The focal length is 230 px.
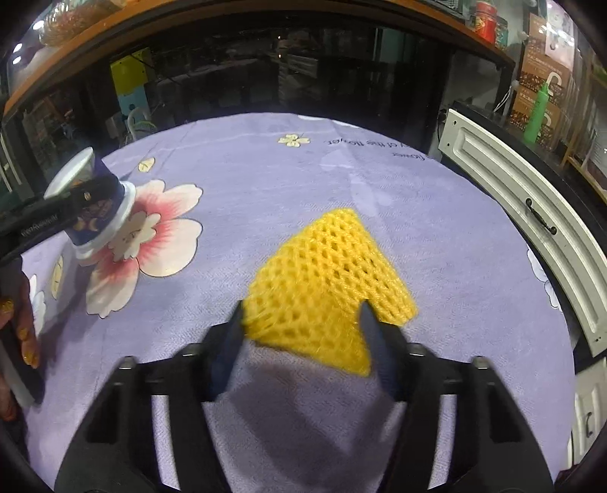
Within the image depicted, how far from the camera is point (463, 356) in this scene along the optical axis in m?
0.106

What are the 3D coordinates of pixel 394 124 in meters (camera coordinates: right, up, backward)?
(0.531, 0.708, -1.159)

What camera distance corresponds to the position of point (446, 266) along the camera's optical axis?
0.490 feet

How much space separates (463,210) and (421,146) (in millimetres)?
1110

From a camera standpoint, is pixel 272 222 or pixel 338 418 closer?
pixel 338 418

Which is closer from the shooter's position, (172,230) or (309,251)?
(309,251)

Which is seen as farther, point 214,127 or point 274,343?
point 214,127

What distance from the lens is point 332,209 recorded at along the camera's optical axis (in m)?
0.187

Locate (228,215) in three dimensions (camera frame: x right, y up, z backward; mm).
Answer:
(-62, 24, -184)

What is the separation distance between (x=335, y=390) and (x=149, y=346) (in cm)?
11.3

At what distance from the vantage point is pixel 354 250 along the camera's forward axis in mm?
132

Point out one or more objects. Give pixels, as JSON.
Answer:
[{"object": "yellow foam net", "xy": [326, 280]}]

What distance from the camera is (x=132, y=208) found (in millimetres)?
198

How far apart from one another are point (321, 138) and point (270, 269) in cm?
21.4

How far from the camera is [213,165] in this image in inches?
9.39

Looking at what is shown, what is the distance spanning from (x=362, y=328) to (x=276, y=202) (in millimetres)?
127

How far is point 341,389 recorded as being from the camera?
102 millimetres

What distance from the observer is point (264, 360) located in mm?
113
